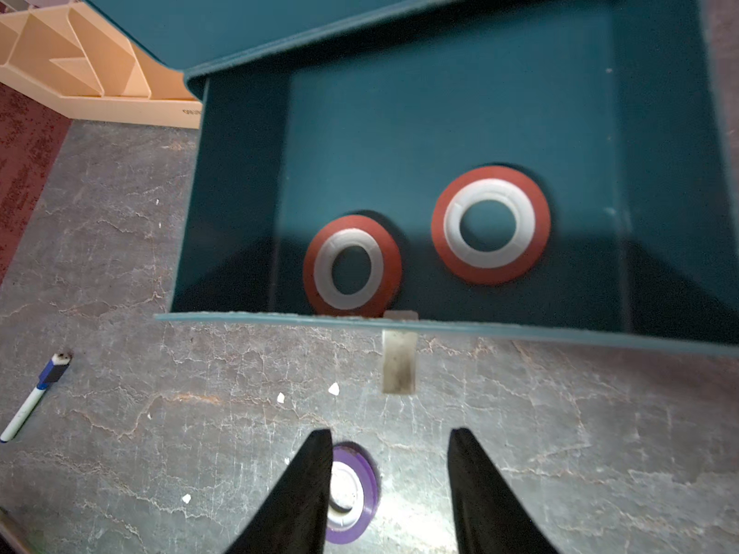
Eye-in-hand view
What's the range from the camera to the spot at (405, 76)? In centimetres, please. about 17.3 centimetres
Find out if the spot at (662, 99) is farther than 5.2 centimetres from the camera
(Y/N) Y
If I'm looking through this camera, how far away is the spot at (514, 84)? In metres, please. about 0.151 metres
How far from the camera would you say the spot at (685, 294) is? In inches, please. about 3.5 inches
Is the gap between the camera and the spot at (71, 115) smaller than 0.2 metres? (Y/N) N
